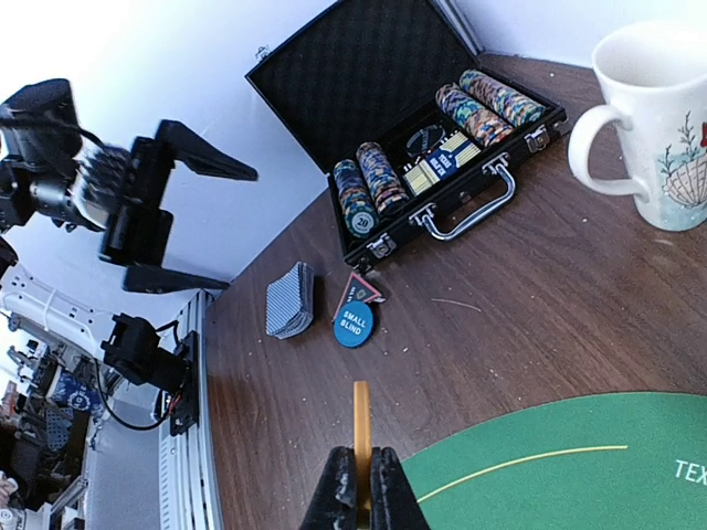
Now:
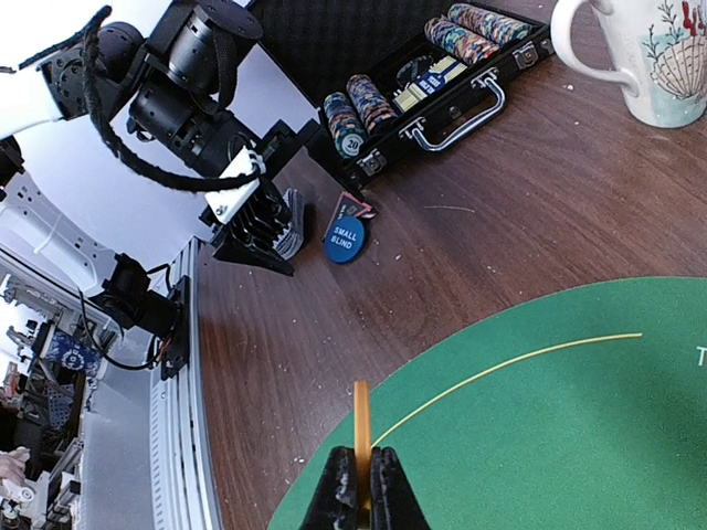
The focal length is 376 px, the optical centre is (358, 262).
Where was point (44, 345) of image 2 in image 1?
[51, 385]
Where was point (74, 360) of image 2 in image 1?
[80, 401]
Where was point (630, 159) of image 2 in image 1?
[634, 265]
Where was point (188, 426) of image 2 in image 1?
[198, 484]
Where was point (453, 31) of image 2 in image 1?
[465, 105]
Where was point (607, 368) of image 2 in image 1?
[592, 476]
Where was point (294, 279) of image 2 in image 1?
[304, 357]
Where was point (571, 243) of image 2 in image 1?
[570, 353]
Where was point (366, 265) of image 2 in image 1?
[374, 353]
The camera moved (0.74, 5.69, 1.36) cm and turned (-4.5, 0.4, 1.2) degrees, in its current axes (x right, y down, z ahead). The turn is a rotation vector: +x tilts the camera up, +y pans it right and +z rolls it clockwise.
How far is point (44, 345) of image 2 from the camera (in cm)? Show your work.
In image 1: (51, 385)
Lens distortion: too large to triangulate
Depth by eye: about 60.3 cm
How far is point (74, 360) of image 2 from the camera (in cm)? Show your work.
In image 1: (80, 401)
Lens distortion: too large to triangulate
Depth by eye: about 65.6 cm
